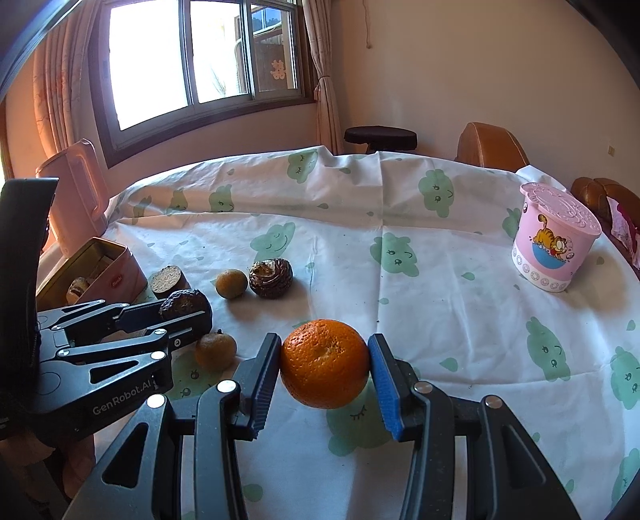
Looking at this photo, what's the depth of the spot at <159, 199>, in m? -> Roughly 0.342 m.
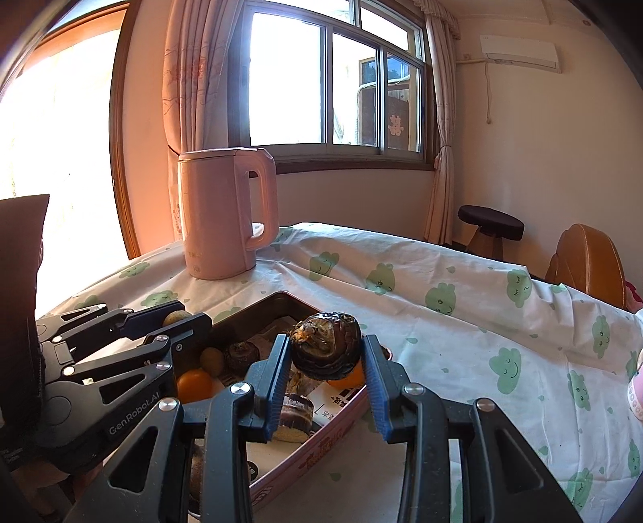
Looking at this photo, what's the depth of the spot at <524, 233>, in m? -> Roughly 1.700 m.
